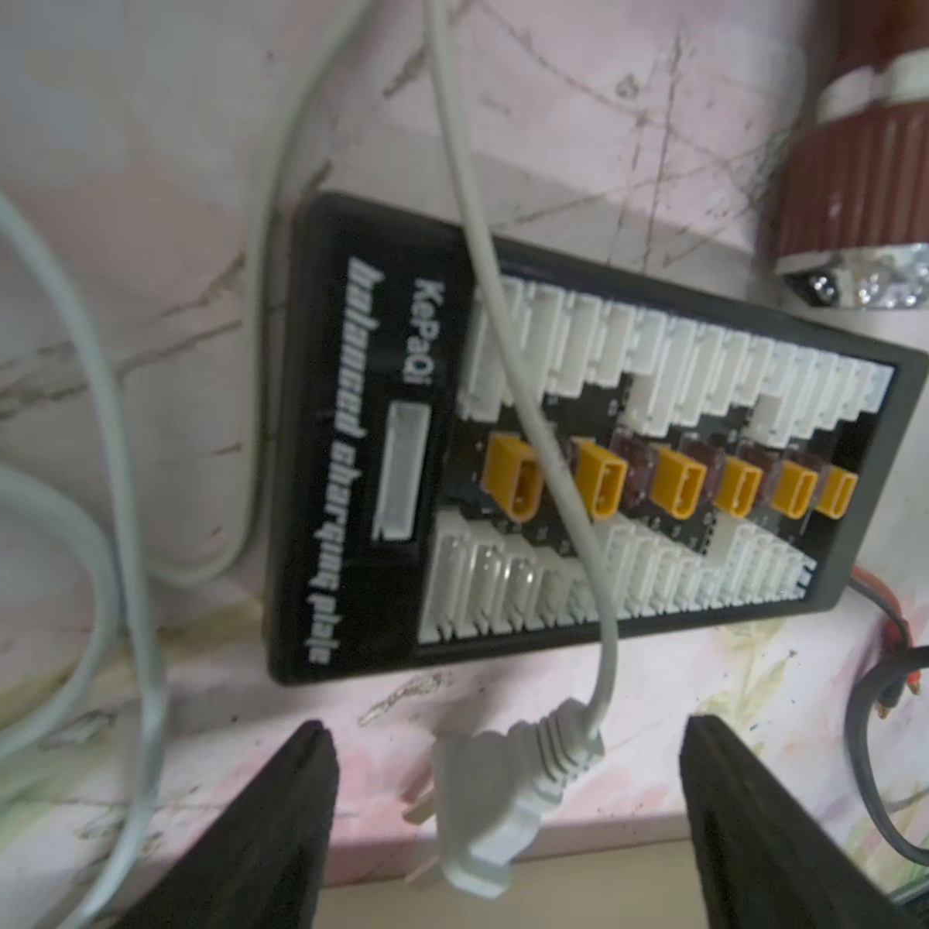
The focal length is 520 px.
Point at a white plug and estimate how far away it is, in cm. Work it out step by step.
Pixel: (502, 779)
Opposite edges: (440, 737), (545, 814)
Size in pixels = √((545 − 440)² + (814 − 737)²) = 130 px
Physical size ≈ 2.9 cm
Depth = focal length × physical size ÷ size in pixels = 520 × 2.9 ÷ 130 = 11.6 cm
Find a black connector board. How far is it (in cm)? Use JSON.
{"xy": [745, 411], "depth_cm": 10.9}
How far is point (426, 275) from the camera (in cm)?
7.0
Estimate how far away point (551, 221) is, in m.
0.094
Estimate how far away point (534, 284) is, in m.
0.079
